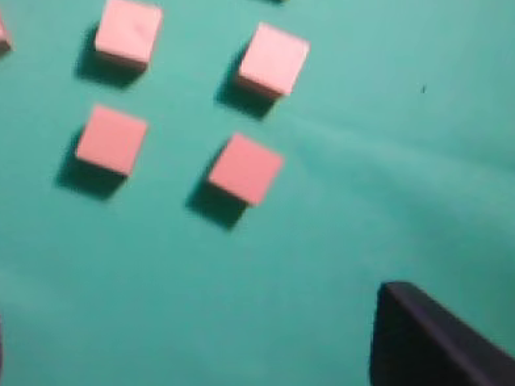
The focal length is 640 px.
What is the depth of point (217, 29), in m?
0.38
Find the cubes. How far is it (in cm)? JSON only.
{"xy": [126, 32], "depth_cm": 34.5}
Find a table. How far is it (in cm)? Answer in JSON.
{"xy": [448, 78], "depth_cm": 39.4}
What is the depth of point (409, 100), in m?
0.39
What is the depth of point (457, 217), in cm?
38.1
